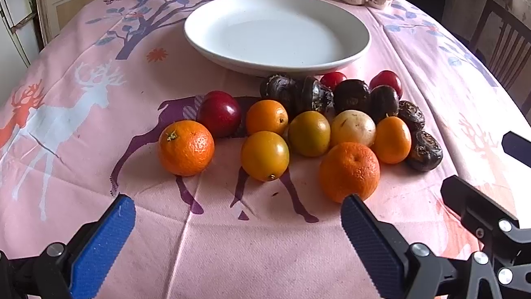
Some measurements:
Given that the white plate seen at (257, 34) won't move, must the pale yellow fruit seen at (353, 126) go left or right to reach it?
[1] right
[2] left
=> [2] left
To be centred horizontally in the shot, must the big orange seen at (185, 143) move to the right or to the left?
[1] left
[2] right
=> [2] right
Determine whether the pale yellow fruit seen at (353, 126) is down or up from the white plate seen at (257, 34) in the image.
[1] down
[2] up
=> [1] down
